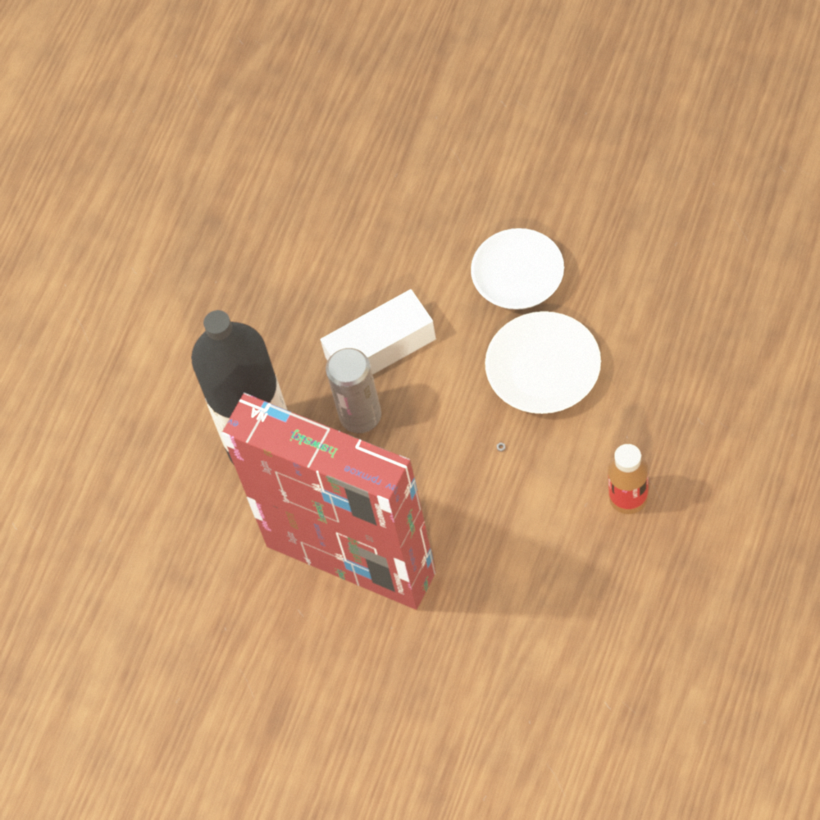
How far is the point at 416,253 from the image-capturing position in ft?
9.04

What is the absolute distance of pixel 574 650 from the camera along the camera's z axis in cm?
248.5

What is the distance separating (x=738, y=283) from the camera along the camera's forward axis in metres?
2.69

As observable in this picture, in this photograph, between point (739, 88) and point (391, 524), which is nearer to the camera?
point (391, 524)

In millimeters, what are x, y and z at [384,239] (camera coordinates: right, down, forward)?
(-33, -222, 2768)

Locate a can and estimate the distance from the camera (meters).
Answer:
(353, 389), 2.536 meters

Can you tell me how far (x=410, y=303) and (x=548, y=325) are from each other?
17.6 cm

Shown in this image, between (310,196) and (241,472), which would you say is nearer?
(241,472)

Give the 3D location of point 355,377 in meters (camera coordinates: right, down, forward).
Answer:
(-0.065, -0.039, 2.526)

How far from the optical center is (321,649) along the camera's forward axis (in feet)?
8.26

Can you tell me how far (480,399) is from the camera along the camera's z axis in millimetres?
2647

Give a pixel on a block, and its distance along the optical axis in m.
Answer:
[385,332], 2.650 m

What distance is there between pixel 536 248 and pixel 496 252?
0.05m

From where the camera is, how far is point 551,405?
8.584 ft

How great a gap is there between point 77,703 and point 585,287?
82.1 cm

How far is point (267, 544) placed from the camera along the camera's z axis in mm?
2574

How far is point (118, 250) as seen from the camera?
2.80 meters

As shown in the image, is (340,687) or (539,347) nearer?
(340,687)

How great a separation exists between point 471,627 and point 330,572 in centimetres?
18.4
